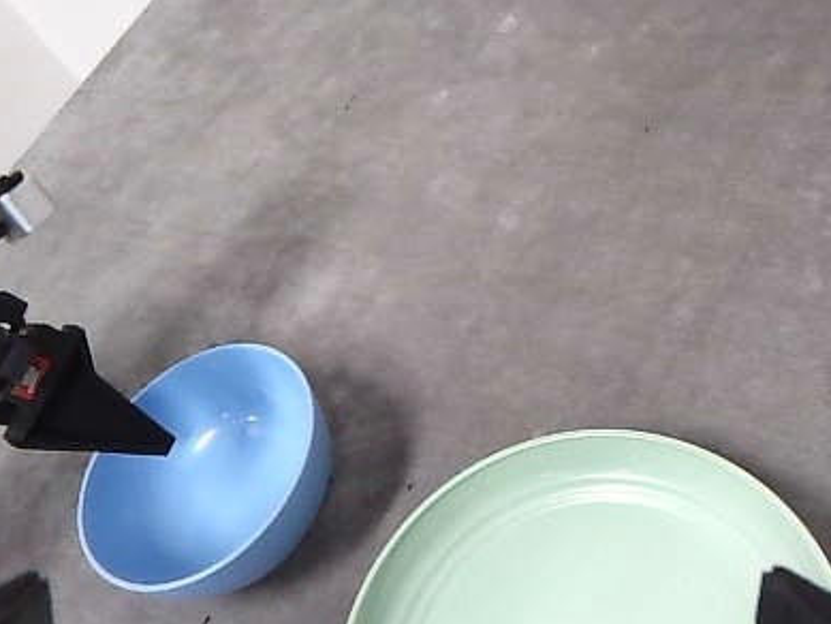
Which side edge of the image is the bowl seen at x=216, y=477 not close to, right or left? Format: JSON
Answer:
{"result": "right"}
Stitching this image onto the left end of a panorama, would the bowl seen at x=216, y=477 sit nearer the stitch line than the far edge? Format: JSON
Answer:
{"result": "no"}
